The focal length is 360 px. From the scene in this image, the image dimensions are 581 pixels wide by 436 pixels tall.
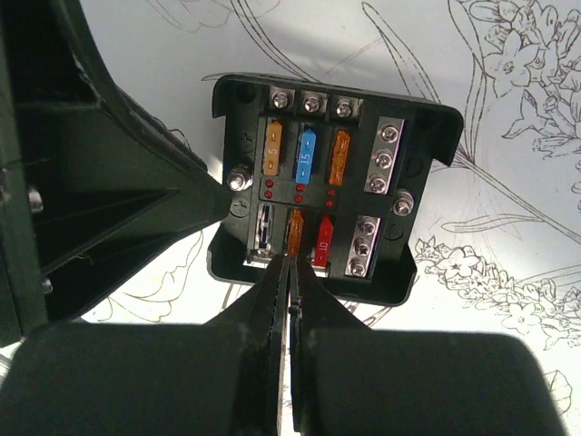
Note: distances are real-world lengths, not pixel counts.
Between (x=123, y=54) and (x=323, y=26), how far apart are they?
0.086 m

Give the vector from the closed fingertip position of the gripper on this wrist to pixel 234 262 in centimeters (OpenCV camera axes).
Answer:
(-2.0, 0.1, 0.9)

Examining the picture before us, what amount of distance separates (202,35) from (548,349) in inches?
9.52

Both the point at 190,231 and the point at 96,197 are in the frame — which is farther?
the point at 190,231

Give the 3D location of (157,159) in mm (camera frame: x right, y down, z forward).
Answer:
(-39, -18, 103)

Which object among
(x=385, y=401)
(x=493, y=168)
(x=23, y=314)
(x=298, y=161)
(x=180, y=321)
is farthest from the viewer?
(x=180, y=321)

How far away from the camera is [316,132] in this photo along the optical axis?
131 millimetres

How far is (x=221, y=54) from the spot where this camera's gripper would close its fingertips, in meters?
0.091

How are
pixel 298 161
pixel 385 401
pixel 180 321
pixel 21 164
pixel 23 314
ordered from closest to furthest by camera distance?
pixel 385 401
pixel 21 164
pixel 23 314
pixel 298 161
pixel 180 321

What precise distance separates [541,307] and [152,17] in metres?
0.236

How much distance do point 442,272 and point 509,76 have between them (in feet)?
0.312

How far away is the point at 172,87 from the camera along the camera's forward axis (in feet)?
0.514

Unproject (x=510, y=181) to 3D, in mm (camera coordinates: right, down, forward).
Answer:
(100, -18, 163)

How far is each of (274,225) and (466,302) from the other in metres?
0.117

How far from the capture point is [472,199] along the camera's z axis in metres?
0.168

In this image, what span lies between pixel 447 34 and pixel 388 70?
0.085 feet

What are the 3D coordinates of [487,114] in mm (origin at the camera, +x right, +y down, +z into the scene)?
(83, -45, 152)

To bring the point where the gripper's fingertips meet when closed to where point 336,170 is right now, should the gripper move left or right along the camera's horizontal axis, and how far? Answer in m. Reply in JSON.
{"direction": "right", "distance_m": 0.022}

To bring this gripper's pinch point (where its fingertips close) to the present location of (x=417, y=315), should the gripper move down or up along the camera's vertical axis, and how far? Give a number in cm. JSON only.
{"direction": "down", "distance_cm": 3.5}

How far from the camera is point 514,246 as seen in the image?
0.176 m

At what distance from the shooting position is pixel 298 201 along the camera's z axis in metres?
0.144

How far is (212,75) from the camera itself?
15.3 cm

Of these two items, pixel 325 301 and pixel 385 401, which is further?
pixel 325 301

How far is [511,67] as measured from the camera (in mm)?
144

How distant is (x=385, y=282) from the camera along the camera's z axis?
0.516 ft

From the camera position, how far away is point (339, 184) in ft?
0.448

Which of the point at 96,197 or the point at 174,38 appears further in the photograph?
the point at 174,38
